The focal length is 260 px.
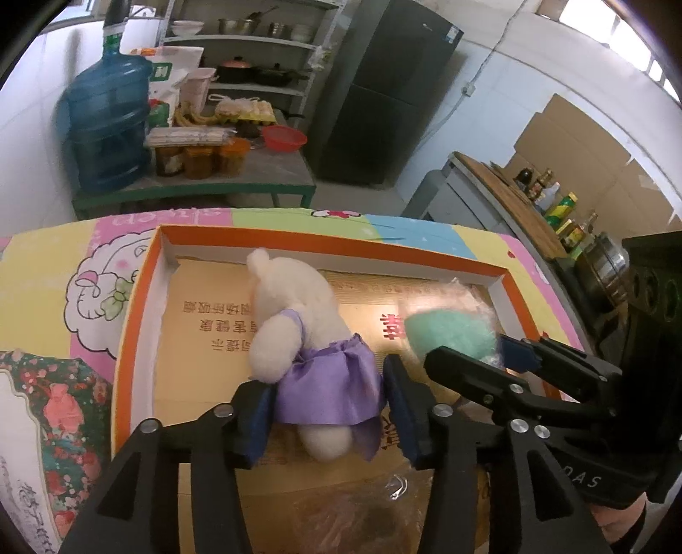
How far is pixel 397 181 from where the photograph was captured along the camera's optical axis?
81.52 inches

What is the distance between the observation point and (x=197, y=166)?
24.46 inches

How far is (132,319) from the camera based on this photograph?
94 millimetres

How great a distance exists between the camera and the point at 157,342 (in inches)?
4.64

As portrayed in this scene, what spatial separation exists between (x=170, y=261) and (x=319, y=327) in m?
0.104

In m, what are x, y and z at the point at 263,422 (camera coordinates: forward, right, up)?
(0.081, -0.025, -0.046)

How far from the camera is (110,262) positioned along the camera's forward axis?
133 mm

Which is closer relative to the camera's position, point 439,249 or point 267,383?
point 267,383

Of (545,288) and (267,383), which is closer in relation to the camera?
(267,383)

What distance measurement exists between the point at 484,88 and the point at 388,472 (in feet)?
6.478

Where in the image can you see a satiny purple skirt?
(337, 388)

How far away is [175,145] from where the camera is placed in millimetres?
553

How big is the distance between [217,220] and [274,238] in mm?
70

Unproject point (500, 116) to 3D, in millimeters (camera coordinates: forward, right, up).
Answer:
(1101, 1004, 1064)

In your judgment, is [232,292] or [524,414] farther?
[232,292]

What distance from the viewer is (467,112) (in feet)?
4.293

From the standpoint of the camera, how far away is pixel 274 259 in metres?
0.128

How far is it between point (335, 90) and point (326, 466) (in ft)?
6.275
